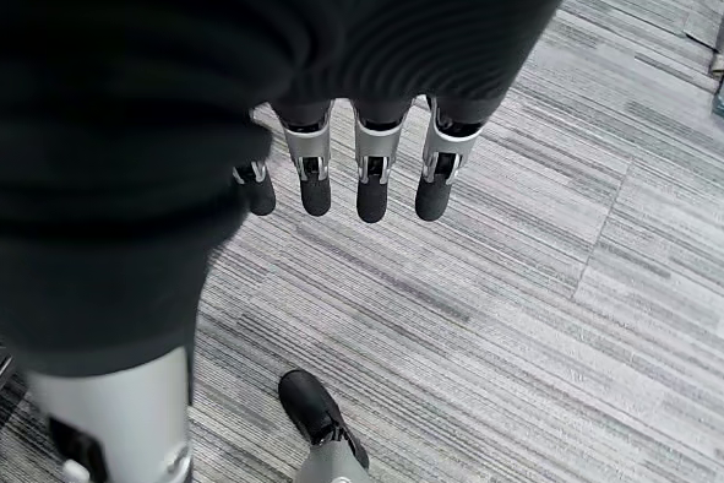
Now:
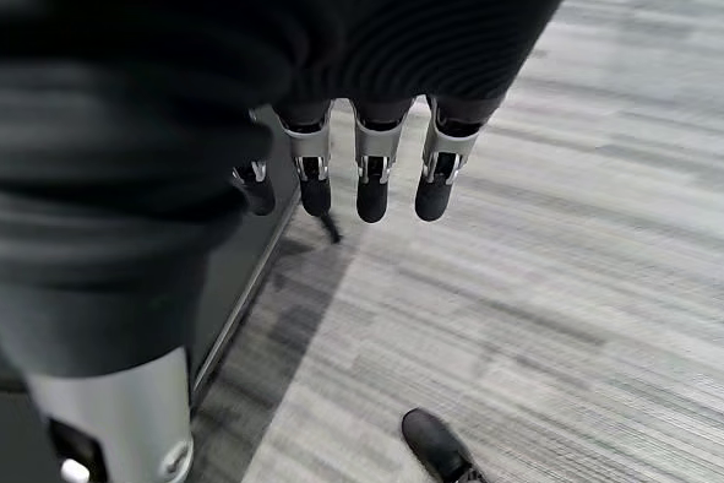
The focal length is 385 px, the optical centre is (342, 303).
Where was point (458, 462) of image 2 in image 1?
[327, 421]
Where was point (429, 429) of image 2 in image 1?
[305, 390]
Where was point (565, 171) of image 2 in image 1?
hidden
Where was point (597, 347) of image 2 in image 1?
[462, 322]
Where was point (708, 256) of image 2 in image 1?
[563, 252]
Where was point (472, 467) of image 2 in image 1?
[339, 426]
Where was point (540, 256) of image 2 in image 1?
[429, 233]
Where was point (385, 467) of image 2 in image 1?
[257, 425]
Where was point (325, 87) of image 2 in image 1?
on the gripper
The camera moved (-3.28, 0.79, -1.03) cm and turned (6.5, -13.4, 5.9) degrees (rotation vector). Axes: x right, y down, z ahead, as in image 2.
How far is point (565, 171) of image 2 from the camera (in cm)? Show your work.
Match in image 1: hidden, so can't triangulate
Estimated depth ≈ 67.7 cm
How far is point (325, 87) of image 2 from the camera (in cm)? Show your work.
Match in image 1: it moves with the camera, so can't triangulate
Estimated depth ≈ 7.5 cm
